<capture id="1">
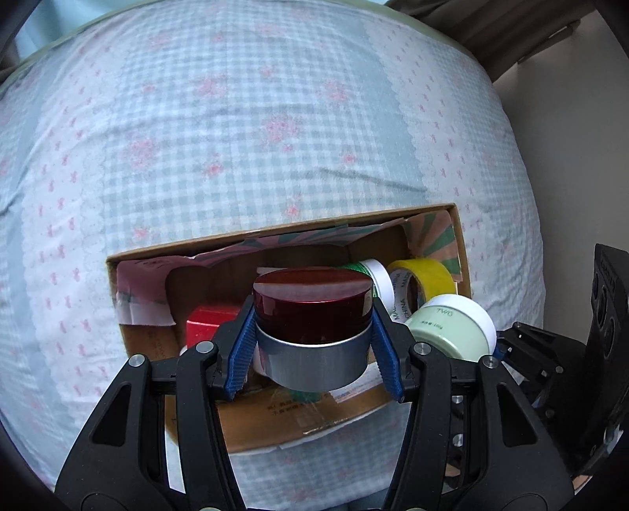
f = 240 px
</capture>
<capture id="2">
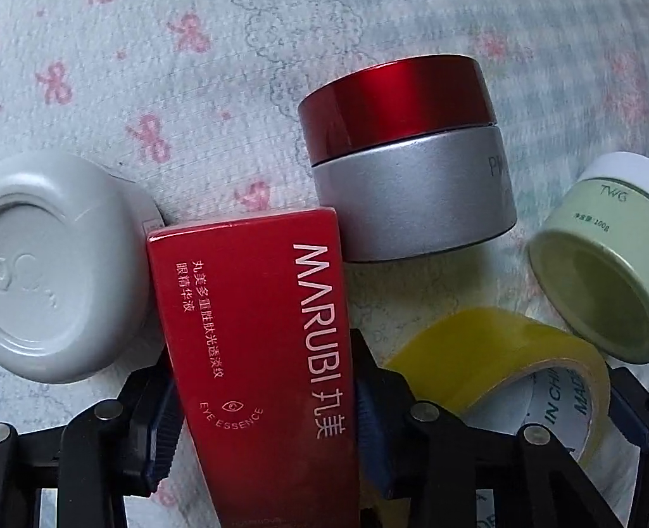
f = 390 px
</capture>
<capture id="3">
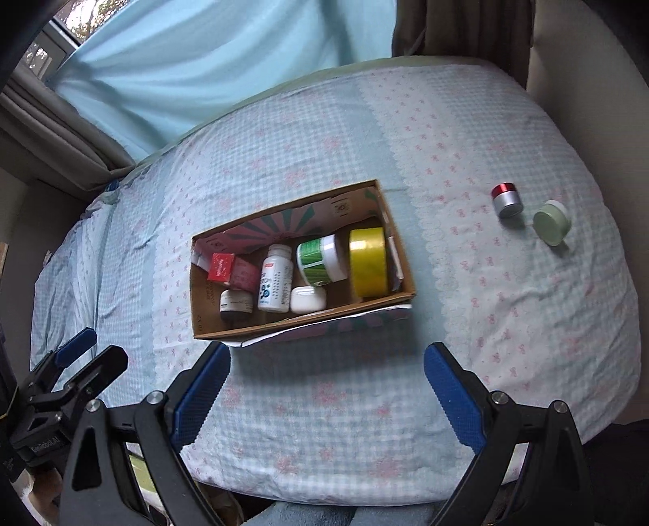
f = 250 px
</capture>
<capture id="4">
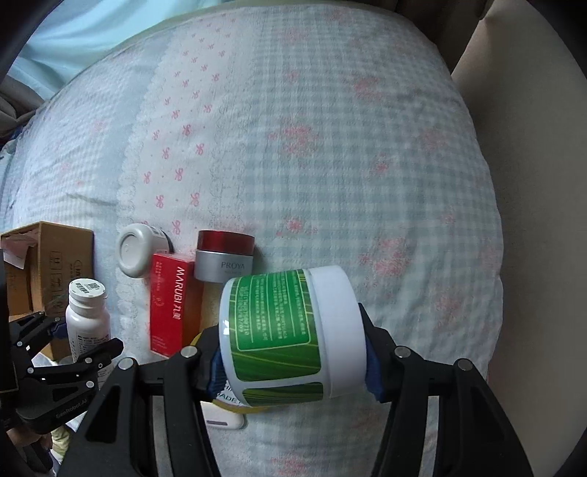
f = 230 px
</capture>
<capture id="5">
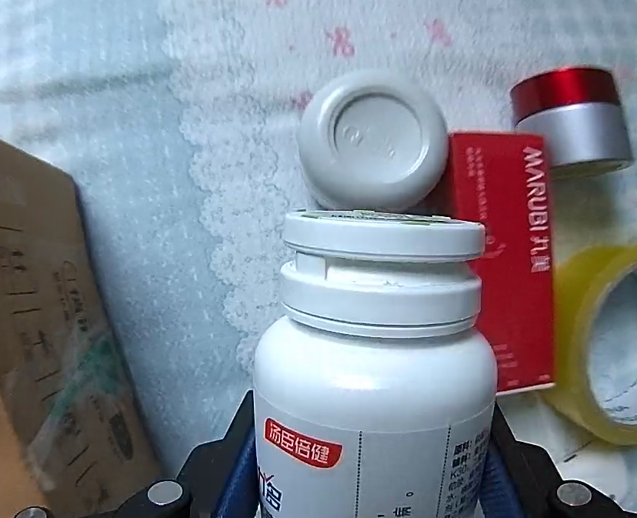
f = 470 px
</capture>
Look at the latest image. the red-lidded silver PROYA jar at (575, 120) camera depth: 15.8cm.
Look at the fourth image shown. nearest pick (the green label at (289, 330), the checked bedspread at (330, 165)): The green label.
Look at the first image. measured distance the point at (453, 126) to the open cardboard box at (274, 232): 41.4cm.
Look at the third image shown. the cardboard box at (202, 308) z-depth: 36.2cm.
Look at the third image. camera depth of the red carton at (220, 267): 33.6cm.
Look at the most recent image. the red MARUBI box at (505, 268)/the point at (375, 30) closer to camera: The red MARUBI box at (505, 268).
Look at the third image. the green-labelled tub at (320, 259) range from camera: 34.1cm.
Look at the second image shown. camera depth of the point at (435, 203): 7.9cm.
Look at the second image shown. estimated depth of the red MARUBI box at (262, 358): 8.4cm.
